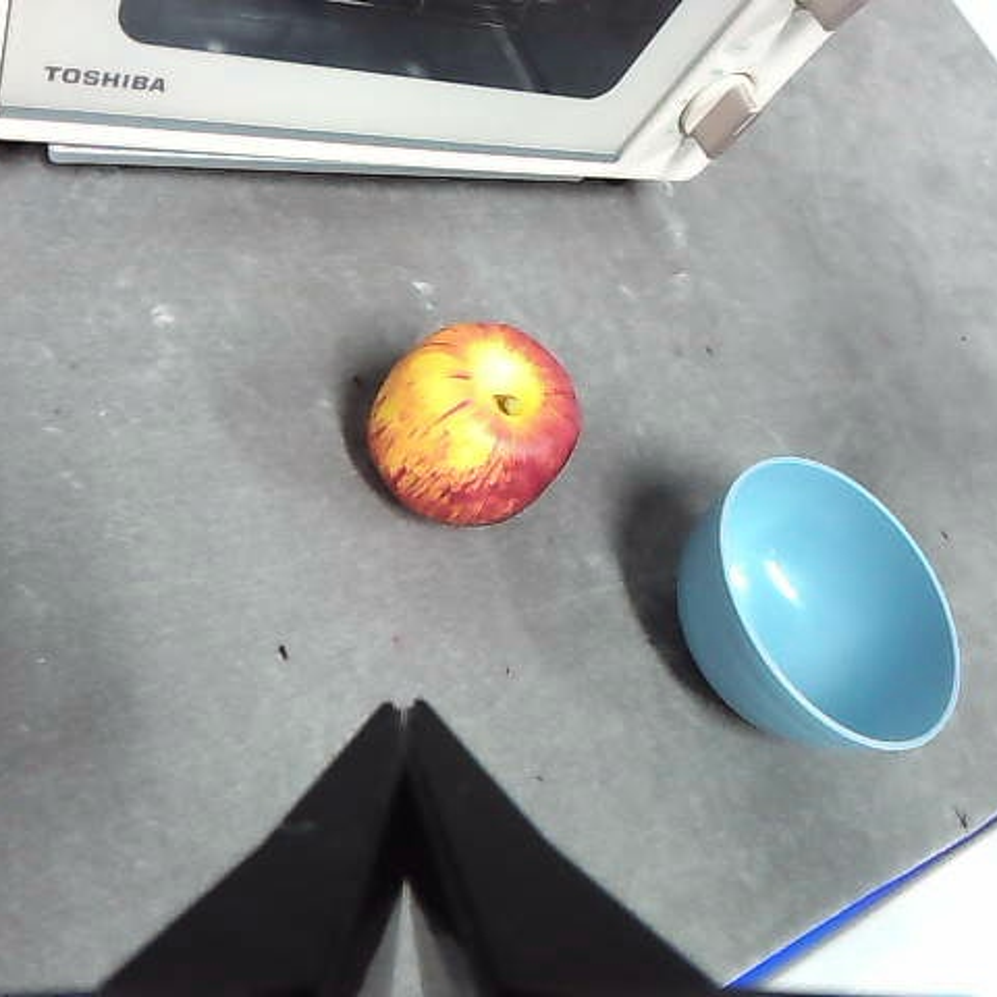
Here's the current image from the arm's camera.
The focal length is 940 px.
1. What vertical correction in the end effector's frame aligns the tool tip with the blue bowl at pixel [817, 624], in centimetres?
For the arm to point straight at the blue bowl at pixel [817, 624], its up/down shift in the gripper's frame is 13.1 cm down.
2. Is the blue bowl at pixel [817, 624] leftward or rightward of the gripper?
Right, that's it.
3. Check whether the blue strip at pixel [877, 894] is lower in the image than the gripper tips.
Yes.
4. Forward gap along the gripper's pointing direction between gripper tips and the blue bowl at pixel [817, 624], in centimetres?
Around 27.5 cm to go.
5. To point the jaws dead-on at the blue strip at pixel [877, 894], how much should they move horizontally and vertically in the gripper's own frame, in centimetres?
It's 19.2 cm right and 21.7 cm down in the gripper's frame.
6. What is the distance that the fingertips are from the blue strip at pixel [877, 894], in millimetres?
The gap is 354 mm.
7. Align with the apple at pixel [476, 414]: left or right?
Right, as far as I can tell.
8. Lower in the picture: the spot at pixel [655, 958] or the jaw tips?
The spot at pixel [655, 958] is lower in the picture.
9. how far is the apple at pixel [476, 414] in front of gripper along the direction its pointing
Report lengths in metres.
The apple at pixel [476, 414]: 0.211 m.
